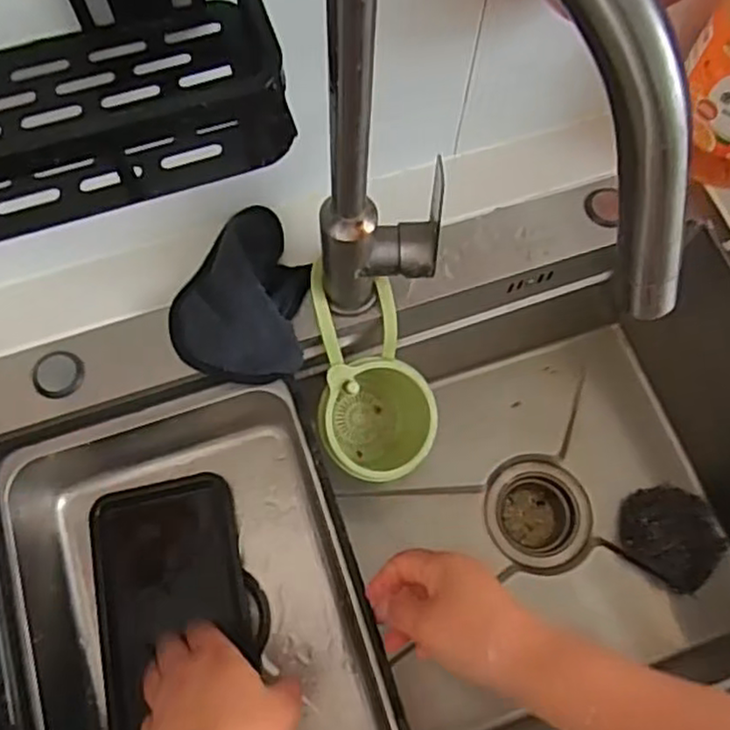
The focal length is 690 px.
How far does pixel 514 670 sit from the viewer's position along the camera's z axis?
0.385m

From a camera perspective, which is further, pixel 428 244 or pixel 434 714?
pixel 434 714

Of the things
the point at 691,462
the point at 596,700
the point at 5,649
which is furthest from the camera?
the point at 691,462

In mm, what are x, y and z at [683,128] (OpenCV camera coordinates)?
(98, -73, 214)

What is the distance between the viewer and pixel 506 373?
74.7 cm

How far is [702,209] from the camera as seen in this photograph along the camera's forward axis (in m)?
0.618

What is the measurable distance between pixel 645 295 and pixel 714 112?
361mm

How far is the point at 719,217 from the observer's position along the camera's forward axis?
61.0 cm

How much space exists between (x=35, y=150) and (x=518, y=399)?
1.737ft

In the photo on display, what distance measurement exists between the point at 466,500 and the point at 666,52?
0.566 meters

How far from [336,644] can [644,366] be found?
1.393 ft

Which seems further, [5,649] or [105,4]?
[5,649]

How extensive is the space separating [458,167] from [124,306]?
314mm

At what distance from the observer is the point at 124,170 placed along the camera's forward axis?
34.0cm

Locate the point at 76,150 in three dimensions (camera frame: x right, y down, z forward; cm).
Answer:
(-15.2, -11.3, 36.5)

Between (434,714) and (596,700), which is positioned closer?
(596,700)

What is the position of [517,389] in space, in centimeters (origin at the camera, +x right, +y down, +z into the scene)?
(16.4, 2.6, 74.6)

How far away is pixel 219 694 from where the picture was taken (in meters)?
0.426

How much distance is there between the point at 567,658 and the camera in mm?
379

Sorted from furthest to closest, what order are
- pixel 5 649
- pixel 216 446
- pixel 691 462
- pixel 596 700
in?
pixel 691 462 > pixel 216 446 > pixel 5 649 > pixel 596 700

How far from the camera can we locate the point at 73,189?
1.170 ft

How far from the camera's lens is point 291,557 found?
58.3 centimetres

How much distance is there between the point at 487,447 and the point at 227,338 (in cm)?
32.6
